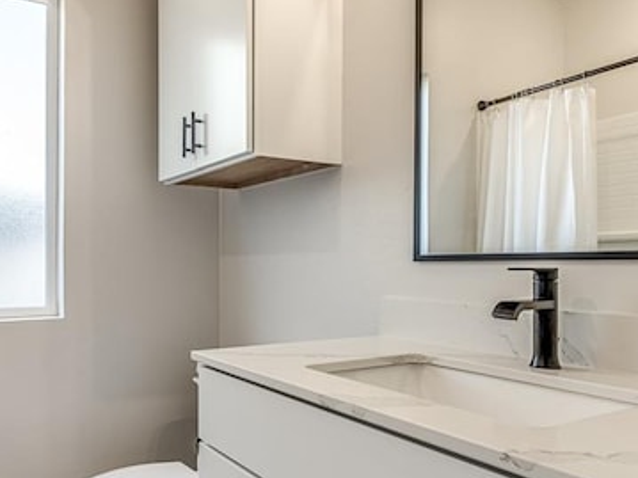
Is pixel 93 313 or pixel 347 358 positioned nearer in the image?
pixel 347 358

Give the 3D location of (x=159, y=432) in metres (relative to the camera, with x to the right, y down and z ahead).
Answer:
(-0.62, 0.75, 1.94)

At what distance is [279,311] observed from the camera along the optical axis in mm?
1835

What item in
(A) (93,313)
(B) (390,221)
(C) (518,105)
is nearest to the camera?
(C) (518,105)

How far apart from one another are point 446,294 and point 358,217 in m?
0.36

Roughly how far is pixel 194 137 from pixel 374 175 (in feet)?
1.84

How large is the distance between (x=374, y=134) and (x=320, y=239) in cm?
35

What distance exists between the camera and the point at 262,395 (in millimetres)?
919

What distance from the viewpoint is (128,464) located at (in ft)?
6.09

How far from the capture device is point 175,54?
5.80 ft

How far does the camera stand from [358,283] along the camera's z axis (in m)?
1.56

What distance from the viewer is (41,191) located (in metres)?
1.80

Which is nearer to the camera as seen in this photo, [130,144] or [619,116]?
[619,116]

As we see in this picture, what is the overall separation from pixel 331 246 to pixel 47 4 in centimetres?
135

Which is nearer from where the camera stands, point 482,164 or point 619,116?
point 619,116

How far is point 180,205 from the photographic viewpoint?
205 cm

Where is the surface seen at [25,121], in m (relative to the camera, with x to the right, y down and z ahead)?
(-1.04, -0.42, 1.78)

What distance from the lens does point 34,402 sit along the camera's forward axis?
1661 millimetres

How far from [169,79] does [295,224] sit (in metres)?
0.66

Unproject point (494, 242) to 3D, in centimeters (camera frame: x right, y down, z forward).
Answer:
(37, 1, 126)

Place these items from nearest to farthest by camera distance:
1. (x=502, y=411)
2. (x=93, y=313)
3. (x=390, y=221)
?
(x=502, y=411)
(x=390, y=221)
(x=93, y=313)

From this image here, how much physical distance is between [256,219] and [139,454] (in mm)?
994

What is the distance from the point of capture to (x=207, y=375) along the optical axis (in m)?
1.08
